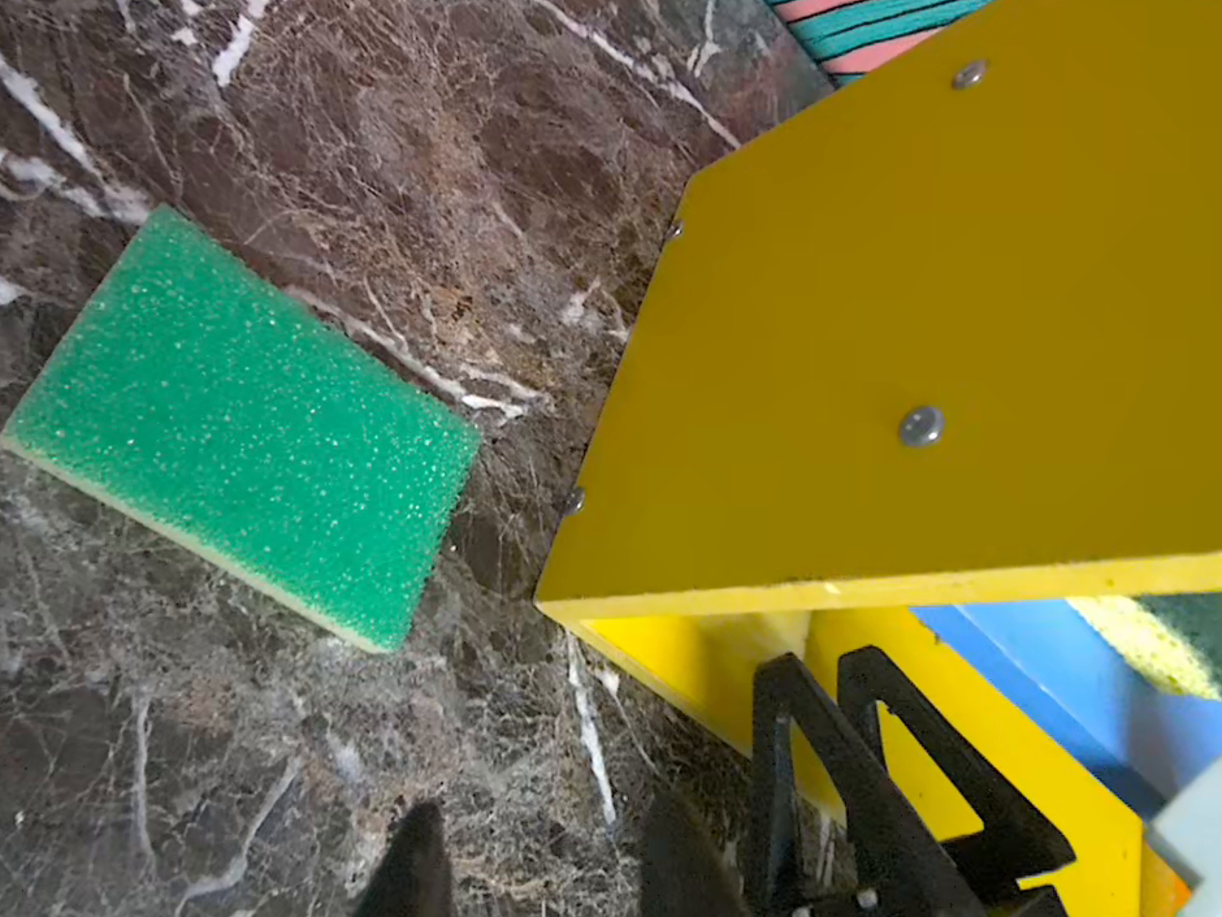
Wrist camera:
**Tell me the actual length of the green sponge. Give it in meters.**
0.113 meters

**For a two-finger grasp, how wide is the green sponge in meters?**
0.067 meters

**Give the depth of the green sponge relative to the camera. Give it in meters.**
0.235 meters

